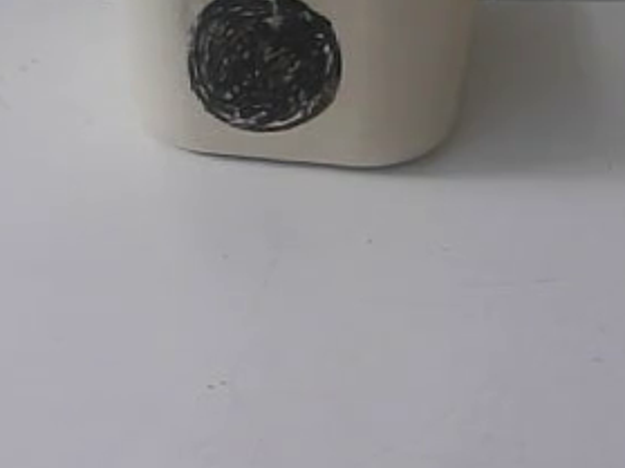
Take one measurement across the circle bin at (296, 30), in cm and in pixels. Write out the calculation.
True span ≈ 14.8 cm
Opposite edges: (126, 33), (469, 33)
Apparent span = 469 - 126 = 343 px
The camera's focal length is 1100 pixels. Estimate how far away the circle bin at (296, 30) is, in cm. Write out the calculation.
Depth = focal length · true span / apparent span = 1100 · 14.8 / 343 = 47.5 cm
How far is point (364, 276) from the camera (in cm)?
44.1
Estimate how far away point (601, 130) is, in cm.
54.4
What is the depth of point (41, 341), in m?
0.402
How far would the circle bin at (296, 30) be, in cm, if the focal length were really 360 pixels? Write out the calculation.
Depth = focal length · true span / apparent span = 360 · 14.8 / 343 = 15.5 cm
